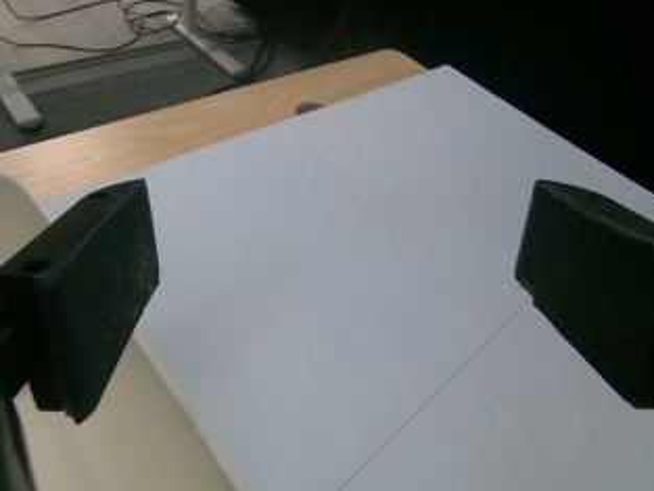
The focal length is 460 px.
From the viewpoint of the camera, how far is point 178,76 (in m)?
1.774

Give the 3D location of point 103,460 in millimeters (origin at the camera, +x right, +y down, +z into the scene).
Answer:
(-118, 114, 233)

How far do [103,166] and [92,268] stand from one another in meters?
0.394

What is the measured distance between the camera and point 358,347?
12.75 inches

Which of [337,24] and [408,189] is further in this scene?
[337,24]

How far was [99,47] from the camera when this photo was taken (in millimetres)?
1793

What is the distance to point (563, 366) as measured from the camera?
35.7 centimetres

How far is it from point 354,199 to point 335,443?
0.227 metres

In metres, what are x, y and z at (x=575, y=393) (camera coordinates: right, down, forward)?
(0.185, 0.110, 0.343)

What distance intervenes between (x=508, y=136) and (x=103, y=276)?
588mm

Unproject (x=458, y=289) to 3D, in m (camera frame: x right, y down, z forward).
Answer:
(0.110, 0.037, 0.385)

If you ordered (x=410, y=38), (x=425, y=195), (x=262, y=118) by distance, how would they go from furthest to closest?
1. (x=410, y=38)
2. (x=262, y=118)
3. (x=425, y=195)

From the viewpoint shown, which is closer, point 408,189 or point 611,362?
point 611,362

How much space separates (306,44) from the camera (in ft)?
6.392

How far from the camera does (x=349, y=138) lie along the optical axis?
0.496 meters

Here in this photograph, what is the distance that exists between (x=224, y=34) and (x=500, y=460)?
2167 millimetres

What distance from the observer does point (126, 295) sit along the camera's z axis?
0.281 feet

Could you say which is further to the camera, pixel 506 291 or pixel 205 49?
pixel 205 49

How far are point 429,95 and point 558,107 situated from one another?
0.803 metres

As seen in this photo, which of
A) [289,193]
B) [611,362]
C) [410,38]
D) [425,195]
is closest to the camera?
[611,362]

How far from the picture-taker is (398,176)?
0.469 meters

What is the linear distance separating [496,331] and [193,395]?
0.773 ft

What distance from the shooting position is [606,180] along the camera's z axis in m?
0.561
